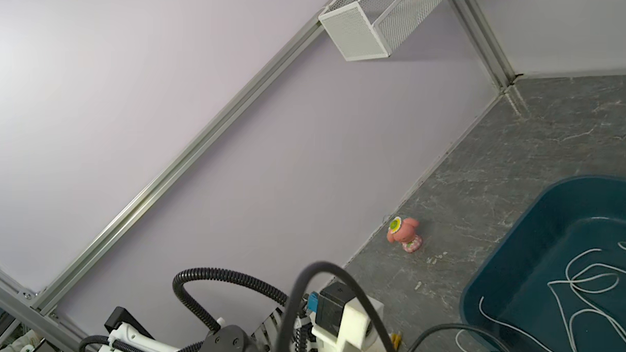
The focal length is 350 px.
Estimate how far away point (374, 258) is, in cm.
69.1
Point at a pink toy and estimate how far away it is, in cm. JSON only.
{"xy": [402, 229], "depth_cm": 62.0}
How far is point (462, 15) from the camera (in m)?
0.76
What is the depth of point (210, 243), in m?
0.71
